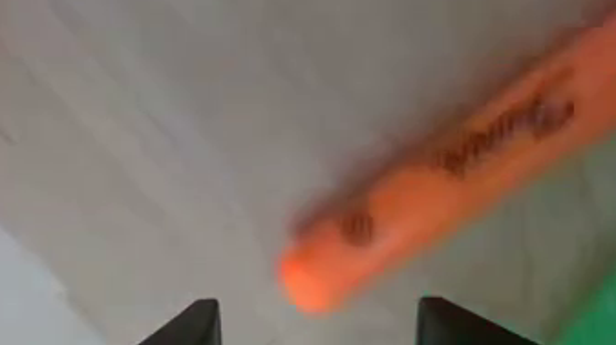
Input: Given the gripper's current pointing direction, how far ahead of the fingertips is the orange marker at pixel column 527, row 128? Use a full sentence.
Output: The forward offset of the orange marker at pixel column 527, row 128 from the gripper's fingertips along the approach axis is 16 mm.
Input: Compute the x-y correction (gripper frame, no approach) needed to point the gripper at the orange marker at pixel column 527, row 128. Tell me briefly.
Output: The gripper should go 42 mm right and 33 mm up.
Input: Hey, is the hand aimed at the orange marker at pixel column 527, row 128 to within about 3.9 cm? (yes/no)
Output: No.
